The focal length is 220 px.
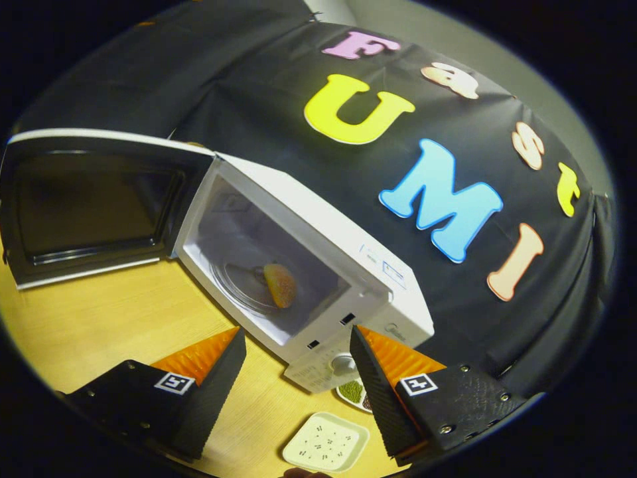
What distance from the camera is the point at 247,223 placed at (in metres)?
0.540

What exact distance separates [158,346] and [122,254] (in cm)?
18.2

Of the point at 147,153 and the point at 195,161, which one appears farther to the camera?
the point at 195,161

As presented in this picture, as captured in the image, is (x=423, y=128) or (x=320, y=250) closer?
(x=320, y=250)

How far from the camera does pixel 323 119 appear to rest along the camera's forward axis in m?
0.591

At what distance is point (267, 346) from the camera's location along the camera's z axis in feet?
1.021

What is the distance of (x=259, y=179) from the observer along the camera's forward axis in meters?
0.301

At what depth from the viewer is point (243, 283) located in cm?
37.5

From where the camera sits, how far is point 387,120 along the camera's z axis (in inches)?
21.77

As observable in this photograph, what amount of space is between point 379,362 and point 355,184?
1.957ft

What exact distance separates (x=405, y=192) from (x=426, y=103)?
1.296 ft

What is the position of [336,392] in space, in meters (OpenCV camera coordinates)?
(0.045, 0.340, 0.311)

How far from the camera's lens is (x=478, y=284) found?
0.554 metres

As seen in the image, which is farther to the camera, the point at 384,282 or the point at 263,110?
the point at 263,110

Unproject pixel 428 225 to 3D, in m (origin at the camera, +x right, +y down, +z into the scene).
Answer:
(0.342, -0.049, 0.595)

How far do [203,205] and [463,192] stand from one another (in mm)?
710

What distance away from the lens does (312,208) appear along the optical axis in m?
0.349

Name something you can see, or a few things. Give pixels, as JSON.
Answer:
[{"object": "pale wooden table", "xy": [93, 325]}, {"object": "clear glass turntable", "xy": [242, 285]}, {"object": "small white square dish", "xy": [327, 441]}, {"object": "white box-shaped microwave oven", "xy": [305, 265]}]
